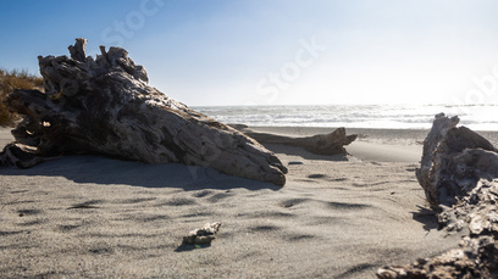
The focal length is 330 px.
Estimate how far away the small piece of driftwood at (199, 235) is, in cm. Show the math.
Edge pixels: (182, 243), (221, 225)
Real size ≈ 27.6 cm
Apparent size = √((221 - 182)² + (243 - 225)²) = 43 px
Distance = focal length × real size / apparent size = 330 × 27.6 / 43 = 211.8 cm
